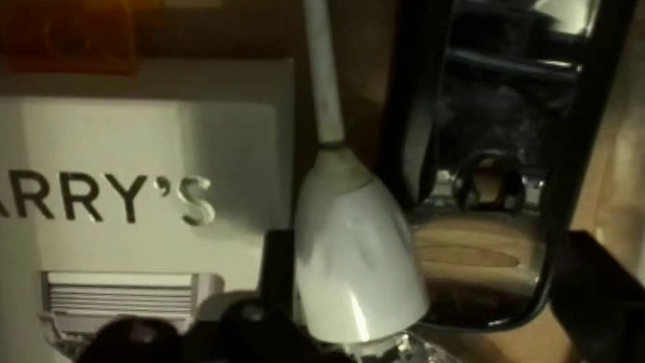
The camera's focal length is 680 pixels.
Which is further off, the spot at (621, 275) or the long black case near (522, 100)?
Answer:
long black case near (522, 100)
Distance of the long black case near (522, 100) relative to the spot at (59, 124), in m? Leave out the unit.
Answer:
0.117
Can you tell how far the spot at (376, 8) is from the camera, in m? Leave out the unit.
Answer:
0.192
